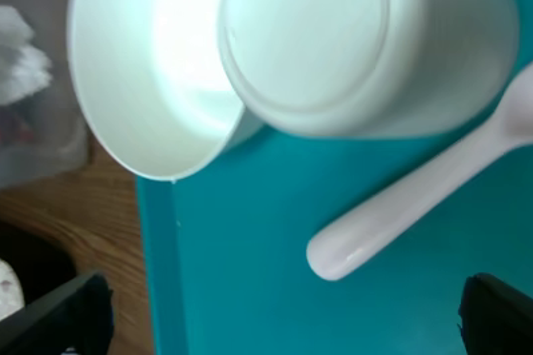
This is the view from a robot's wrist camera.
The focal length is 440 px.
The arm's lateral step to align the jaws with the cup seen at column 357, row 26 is 0.6 in to the right.
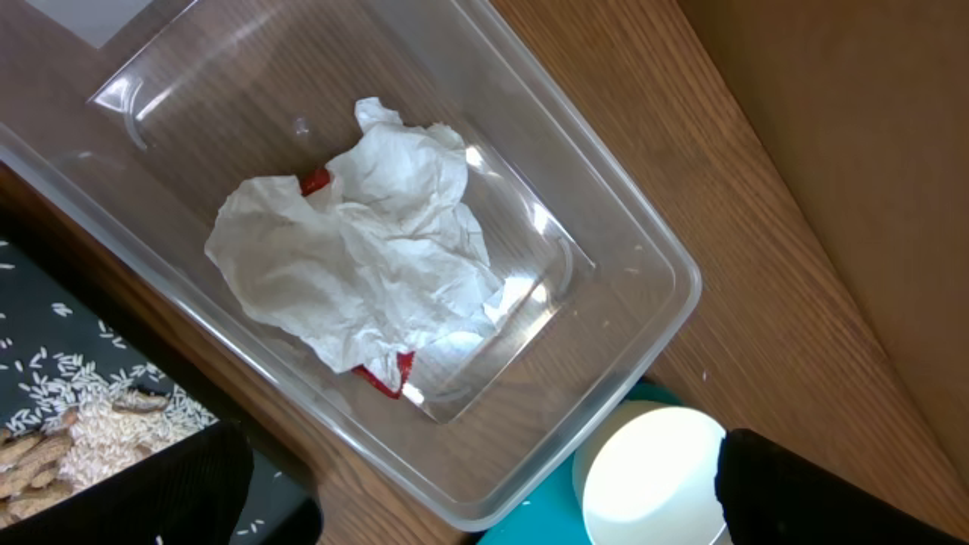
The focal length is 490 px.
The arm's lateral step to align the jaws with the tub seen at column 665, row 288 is 3.9 in to the right.
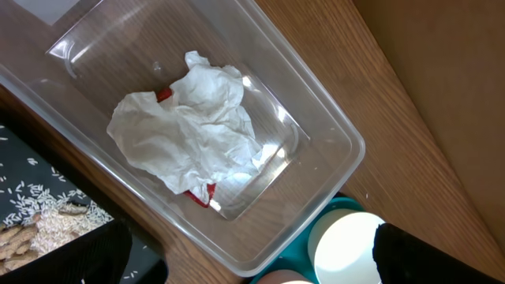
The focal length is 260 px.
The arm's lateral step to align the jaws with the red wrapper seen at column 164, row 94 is 3.7 in to the left.
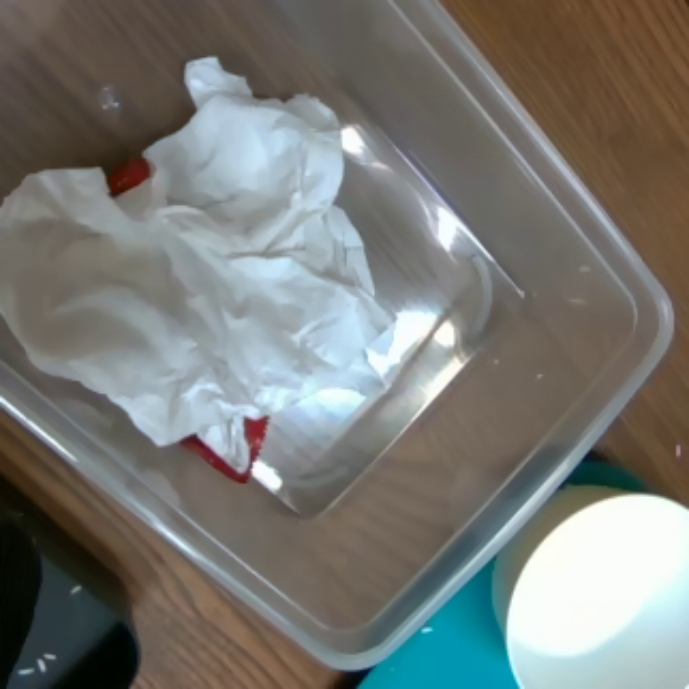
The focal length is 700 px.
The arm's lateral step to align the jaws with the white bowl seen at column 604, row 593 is 4.9 in to the right.
